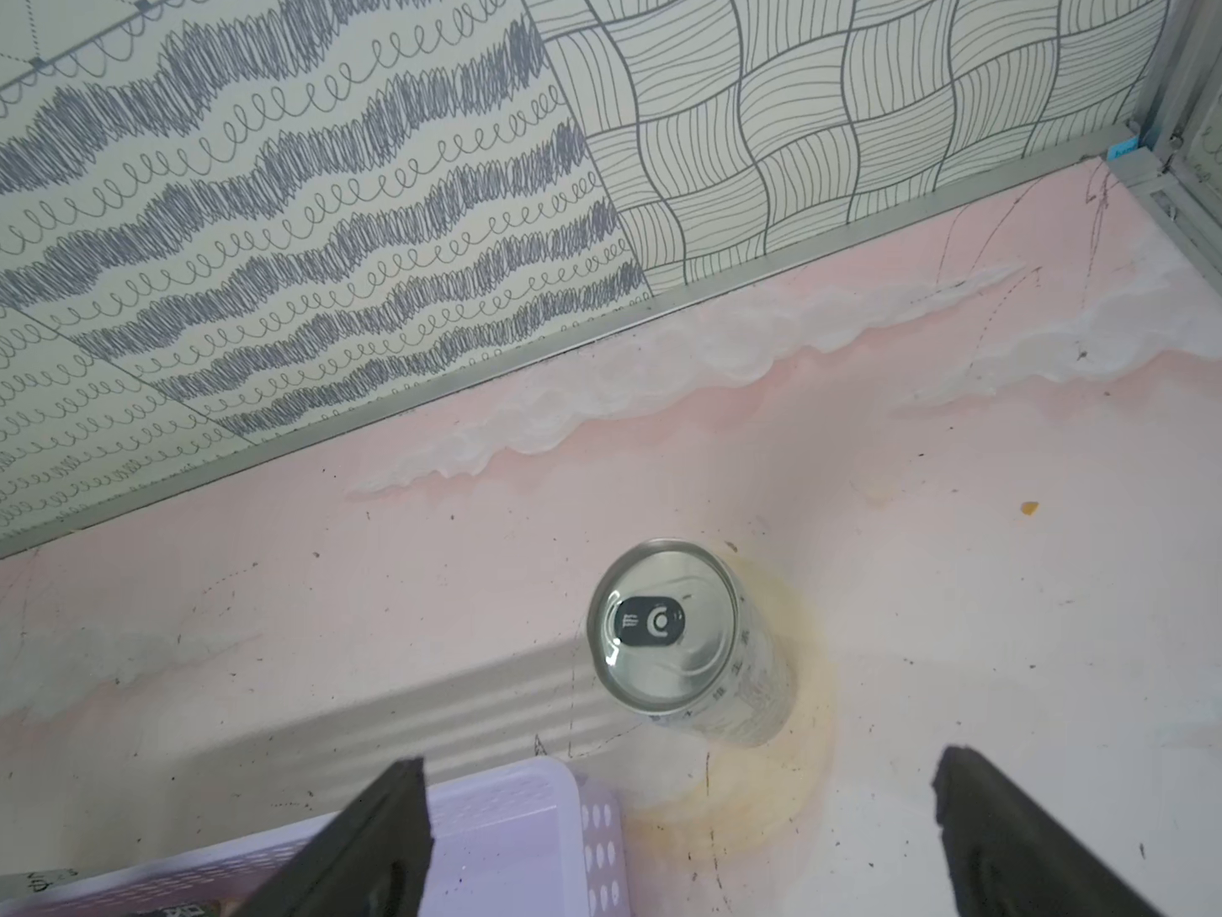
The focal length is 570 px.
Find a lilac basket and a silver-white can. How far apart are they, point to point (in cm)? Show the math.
Lilac basket: at (526, 864), depth ≈ 30.1 cm
Silver-white can: at (682, 650), depth ≈ 18.5 cm
Offset across the image ≈ 16.5 cm
Depth offset = 30.1 − 18.5 = 11.6 cm
Distance = √(offset across the image² + depth offset²) = √(16.5² + 11.6²) = 20.2 cm
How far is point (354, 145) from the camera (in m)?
0.348
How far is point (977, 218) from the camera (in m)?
0.404
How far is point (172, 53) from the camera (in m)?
0.297
